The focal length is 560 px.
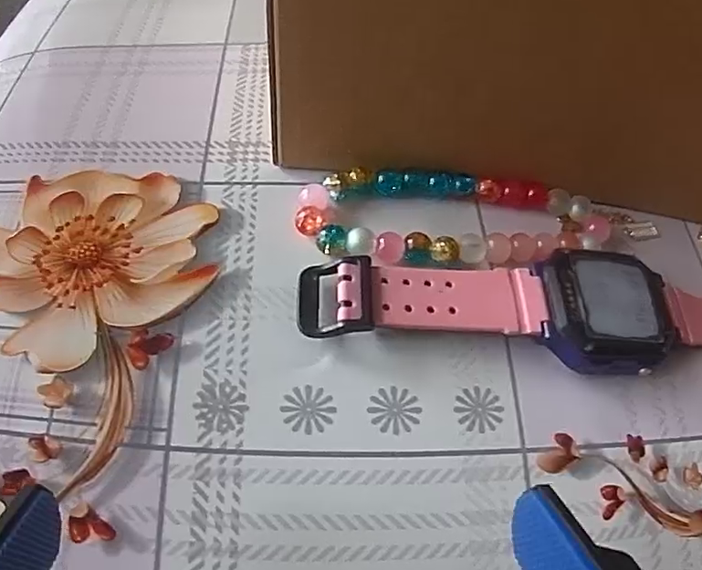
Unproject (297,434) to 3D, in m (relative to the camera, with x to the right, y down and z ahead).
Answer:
(-0.014, 0.040, 0.146)

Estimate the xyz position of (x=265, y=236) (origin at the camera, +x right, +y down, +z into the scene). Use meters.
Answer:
(-0.028, -0.016, 0.183)

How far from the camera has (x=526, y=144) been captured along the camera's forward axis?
196 mm

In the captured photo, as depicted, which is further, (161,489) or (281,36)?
(281,36)

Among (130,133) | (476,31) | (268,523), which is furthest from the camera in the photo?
(130,133)

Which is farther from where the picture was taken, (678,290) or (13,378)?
(678,290)

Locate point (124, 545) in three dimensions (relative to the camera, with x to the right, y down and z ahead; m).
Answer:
(-0.056, 0.066, 0.122)

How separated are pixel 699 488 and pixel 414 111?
15.6cm

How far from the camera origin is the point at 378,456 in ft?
0.47

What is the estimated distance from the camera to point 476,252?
18.3 centimetres

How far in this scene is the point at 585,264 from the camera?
0.570 ft

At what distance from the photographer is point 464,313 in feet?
0.54

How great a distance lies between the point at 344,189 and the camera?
0.628ft

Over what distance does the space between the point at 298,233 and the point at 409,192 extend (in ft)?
0.14

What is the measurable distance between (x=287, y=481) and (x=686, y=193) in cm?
20.3

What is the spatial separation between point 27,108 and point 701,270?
29.2 centimetres

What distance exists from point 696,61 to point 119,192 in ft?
0.69

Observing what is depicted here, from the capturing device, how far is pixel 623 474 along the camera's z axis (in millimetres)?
148

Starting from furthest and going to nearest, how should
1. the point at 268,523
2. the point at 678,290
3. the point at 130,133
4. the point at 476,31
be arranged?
the point at 130,133 > the point at 678,290 > the point at 476,31 > the point at 268,523

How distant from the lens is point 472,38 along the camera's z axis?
159 mm

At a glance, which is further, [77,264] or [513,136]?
[513,136]

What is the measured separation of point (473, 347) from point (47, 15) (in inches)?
11.12

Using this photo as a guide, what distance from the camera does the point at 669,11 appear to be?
0.14m
